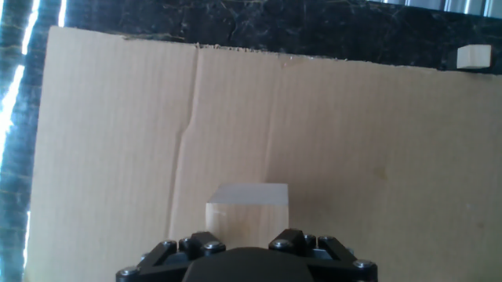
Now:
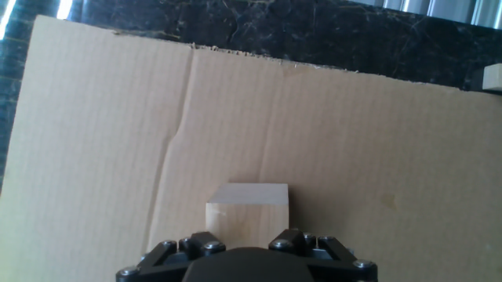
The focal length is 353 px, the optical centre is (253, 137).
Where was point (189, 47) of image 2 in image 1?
[194, 47]
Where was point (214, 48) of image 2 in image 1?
[216, 46]
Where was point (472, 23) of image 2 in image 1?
[445, 9]
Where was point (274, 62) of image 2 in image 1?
[271, 55]
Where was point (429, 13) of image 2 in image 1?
[407, 3]
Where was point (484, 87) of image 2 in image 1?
[458, 66]
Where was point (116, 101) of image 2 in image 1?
[131, 100]
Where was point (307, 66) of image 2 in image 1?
[302, 57]
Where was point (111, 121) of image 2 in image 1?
[128, 119]
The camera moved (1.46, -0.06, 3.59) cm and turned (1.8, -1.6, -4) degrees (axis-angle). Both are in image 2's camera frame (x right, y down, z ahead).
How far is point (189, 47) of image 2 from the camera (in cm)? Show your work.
In image 1: (194, 47)
Lens distortion: small
With the camera's turn undone = (194, 47) rotated by (-1.8, 1.6, 4) degrees = (210, 56)
Shift in x = 210 - 189 = 21 px
Pixels from centre = 210 - 253 = -43 px
Depth = (focal length * move right - pixels from centre * move ahead) / shift = (353 * 1.46 - (-43) * 3.59) / 21 = (515.38 - (-154.37)) / 21 = 669.75 / 21 = 31.9 cm
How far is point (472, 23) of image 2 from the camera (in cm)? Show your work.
In image 1: (445, 9)
Lens distortion: small
With the camera's turn undone = (445, 9) rotated by (-1.8, 1.6, 4) degrees = (464, 34)
Shift in y = 34 - 23 = 11 px
Pixels from centre = 34 - 137 = -103 px
Depth = (focal length * move down - pixels from centre * move ahead) / shift = (353 * (-0.06) - (-103) * 3.59) / 11 = (-21.18 - (-369.77)) / 11 = 348.59 / 11 = 31.7 cm
